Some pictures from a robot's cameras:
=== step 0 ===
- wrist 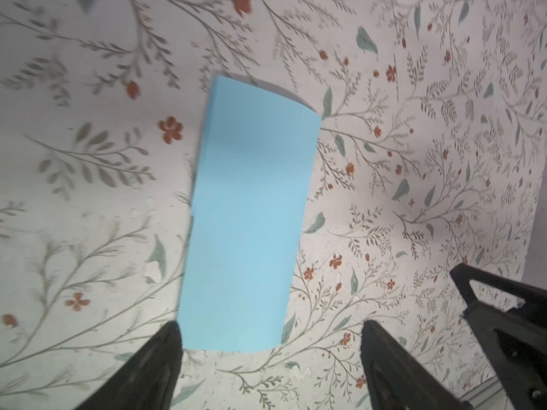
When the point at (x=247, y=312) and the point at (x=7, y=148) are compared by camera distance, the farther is the point at (x=247, y=312).
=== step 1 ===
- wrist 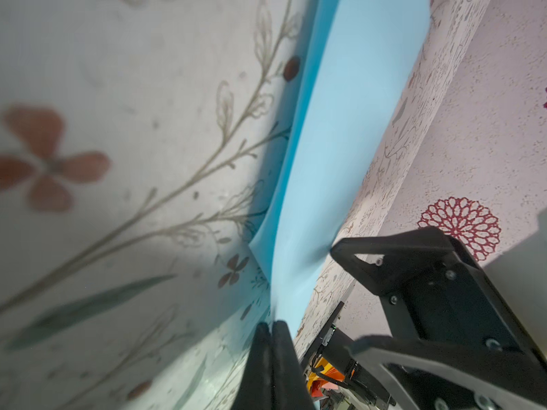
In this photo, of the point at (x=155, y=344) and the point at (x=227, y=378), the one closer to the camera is the point at (x=155, y=344).
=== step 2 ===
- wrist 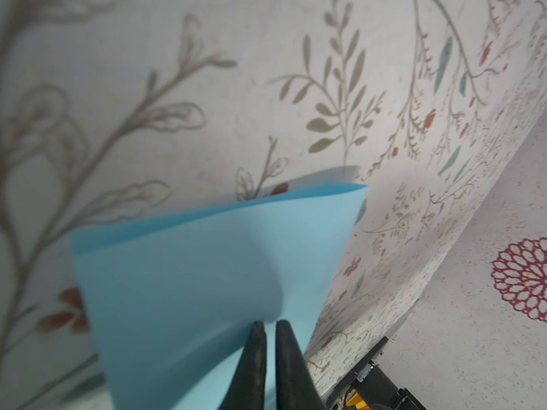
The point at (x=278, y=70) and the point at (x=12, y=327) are 7.6 cm apart.
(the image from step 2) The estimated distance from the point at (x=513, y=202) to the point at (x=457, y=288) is 23.6 cm.
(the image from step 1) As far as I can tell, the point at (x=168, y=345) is 7.2 cm from the camera.
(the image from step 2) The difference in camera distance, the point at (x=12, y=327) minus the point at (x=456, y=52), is -6.3 cm.
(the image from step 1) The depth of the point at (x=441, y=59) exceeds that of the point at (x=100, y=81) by 24.5 cm.
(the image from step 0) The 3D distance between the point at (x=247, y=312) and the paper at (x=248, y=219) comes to 7.8 cm.
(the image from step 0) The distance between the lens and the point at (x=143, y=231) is 16.4 cm.
